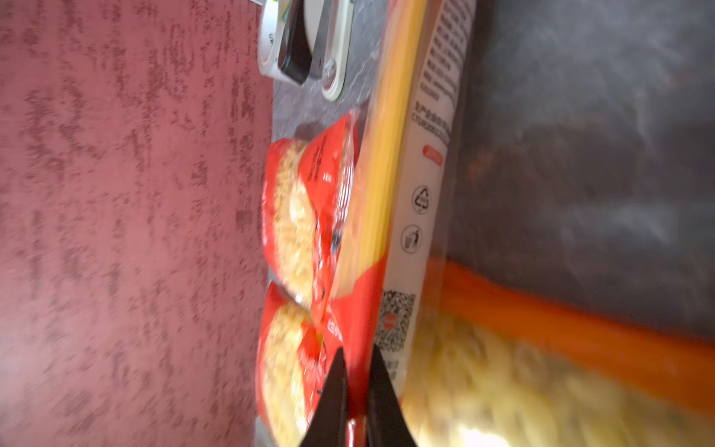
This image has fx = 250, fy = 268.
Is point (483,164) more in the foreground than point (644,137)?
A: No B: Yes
A
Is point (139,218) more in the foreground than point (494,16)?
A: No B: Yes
A
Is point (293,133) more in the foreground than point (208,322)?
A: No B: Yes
B
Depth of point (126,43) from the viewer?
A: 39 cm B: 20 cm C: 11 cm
A
